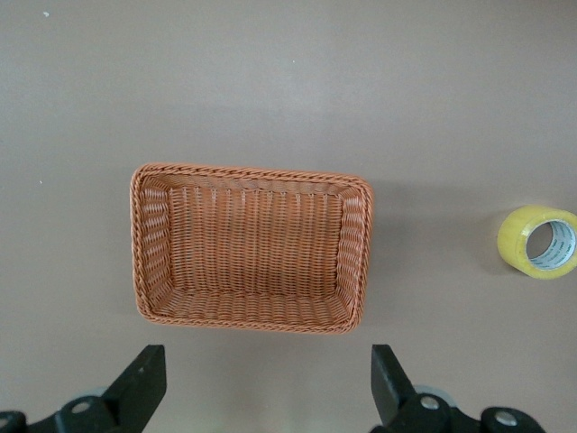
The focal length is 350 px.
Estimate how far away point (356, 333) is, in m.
0.602
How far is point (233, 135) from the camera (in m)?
0.533
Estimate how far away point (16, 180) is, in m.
0.546
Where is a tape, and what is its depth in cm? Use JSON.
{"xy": [557, 261], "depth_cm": 54.1}
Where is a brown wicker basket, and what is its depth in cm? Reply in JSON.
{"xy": [249, 248], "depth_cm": 56.9}
